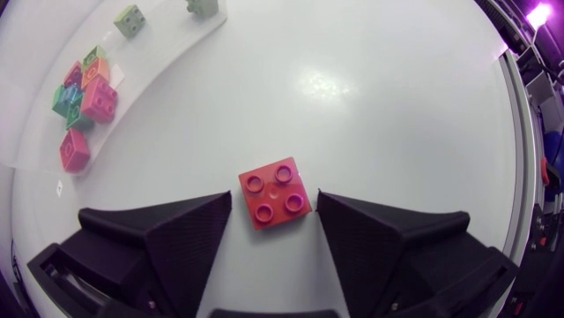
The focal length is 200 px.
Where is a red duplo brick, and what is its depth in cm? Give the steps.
Location: (275, 192)
Opposite edges: (245, 204), (302, 184)
Apparent size = √((302 - 245)² + (204 - 184)²) = 60 px
Actual size ≈ 3.2 cm
Depth = focal length × actual size / apparent size = 200 × 3.2 / 60 = 10.7 cm
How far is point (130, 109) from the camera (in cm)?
14.7
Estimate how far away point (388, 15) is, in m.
0.16
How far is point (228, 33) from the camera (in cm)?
16.2
